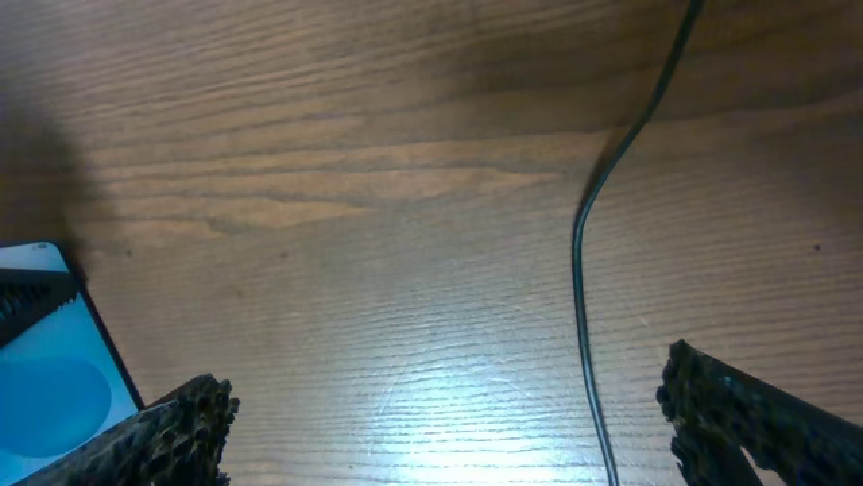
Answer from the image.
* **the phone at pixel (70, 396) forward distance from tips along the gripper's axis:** 12.2 cm
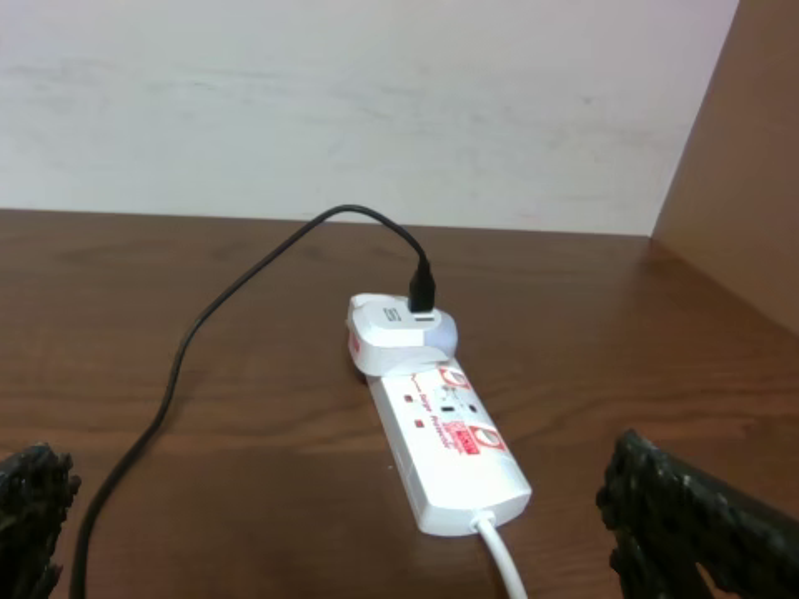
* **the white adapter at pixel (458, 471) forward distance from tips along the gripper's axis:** 15.1 cm
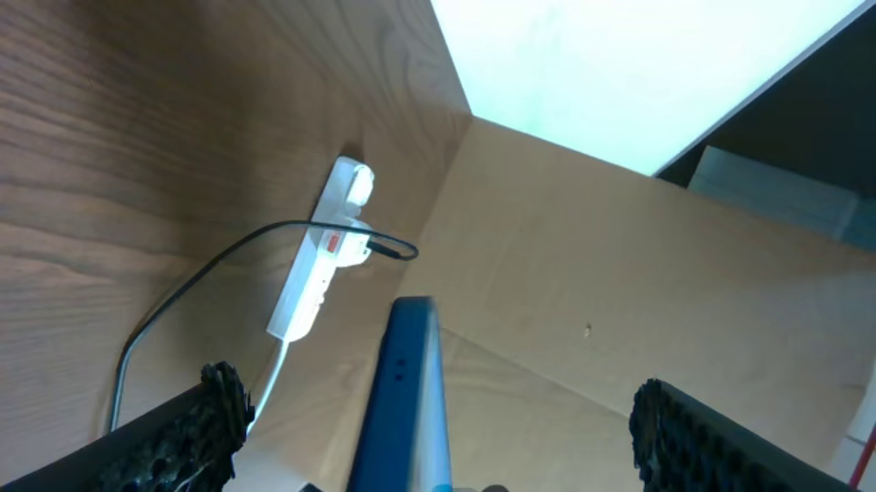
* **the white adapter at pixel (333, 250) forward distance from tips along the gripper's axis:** 32.7 cm
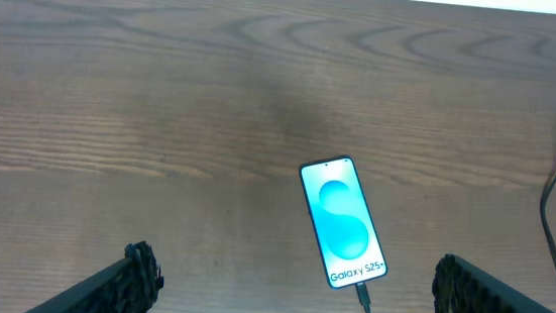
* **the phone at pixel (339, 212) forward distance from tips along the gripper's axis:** 27.7 cm
